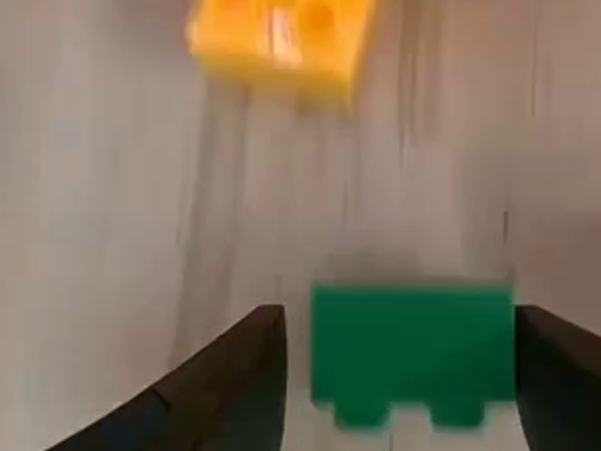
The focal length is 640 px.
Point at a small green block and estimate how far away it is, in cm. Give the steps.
Position in the image: (410, 341)
Edge pixels: (313, 357), (513, 357)
Size in the image = 513 - 313 = 200 px
True size ≈ 3.2 cm
Distance from the camera = focal length · true size / size in the image = 640 · 3.2 / 200 = 10.2 cm
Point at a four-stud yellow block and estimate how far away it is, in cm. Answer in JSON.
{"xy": [283, 10], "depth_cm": 12.2}
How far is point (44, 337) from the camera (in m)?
0.135
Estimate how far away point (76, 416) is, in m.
0.132
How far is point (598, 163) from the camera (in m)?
0.137
